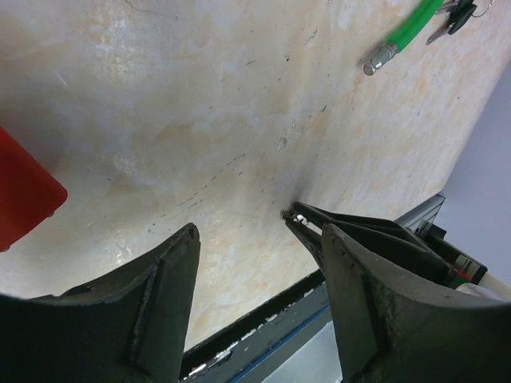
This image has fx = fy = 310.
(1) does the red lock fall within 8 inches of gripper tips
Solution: yes
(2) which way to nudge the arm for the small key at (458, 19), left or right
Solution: right
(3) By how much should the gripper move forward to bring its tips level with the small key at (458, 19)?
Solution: 9.0 inches
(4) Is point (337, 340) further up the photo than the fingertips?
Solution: no
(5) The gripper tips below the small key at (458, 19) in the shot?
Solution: yes
